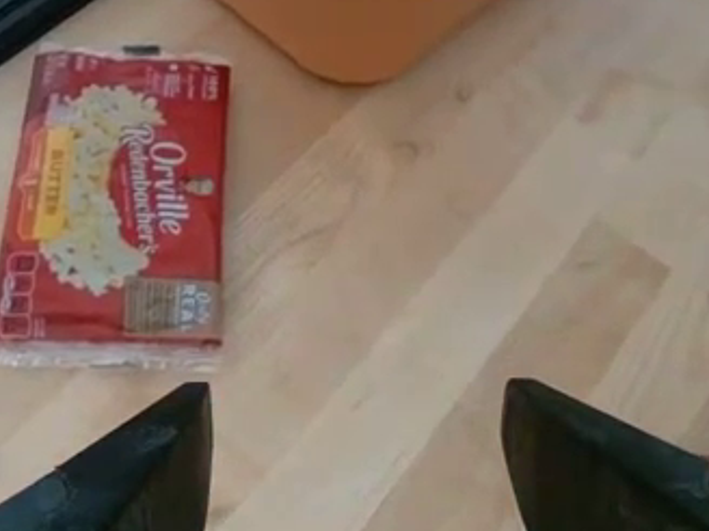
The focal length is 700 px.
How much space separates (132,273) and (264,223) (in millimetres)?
72

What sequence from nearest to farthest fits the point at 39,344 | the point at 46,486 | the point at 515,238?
1. the point at 46,486
2. the point at 39,344
3. the point at 515,238

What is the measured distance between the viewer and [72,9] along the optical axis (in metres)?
0.390

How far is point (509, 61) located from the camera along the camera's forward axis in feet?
1.398

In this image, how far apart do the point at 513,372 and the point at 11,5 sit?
32.4cm

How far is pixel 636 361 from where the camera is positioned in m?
0.350

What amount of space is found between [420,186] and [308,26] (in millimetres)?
102

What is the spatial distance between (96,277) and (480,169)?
0.685 feet

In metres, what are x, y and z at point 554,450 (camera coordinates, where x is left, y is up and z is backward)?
(-0.025, -0.023, -0.090)

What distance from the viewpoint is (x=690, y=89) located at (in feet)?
1.440

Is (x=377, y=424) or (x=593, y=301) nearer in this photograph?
(x=377, y=424)

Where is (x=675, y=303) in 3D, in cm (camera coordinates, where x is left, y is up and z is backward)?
(-16.3, -2.0, -36.9)

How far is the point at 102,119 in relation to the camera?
0.346m

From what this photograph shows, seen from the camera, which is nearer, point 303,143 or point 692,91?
point 303,143

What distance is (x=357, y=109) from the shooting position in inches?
15.49

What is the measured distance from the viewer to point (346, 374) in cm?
32.3

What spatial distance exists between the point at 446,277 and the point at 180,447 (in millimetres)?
282

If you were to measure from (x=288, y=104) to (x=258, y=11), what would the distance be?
0.173 ft

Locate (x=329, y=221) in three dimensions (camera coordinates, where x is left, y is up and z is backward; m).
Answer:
(0.013, 0.022, -0.358)

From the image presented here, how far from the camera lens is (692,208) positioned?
39.8 cm

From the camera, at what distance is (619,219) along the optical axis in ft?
1.269

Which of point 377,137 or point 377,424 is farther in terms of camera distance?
point 377,137

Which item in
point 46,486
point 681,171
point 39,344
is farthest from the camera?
point 681,171
